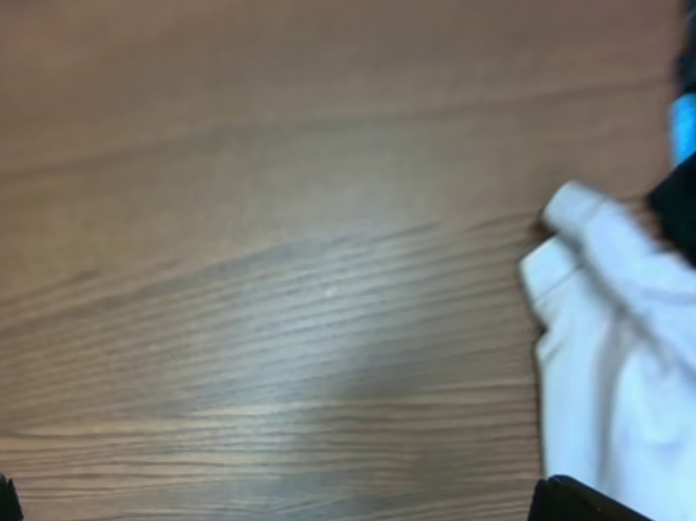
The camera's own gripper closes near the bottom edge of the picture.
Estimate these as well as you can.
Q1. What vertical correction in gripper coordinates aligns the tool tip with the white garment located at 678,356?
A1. down 98 mm

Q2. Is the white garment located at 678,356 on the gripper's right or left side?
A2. right

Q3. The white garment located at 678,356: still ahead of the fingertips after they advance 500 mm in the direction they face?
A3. no

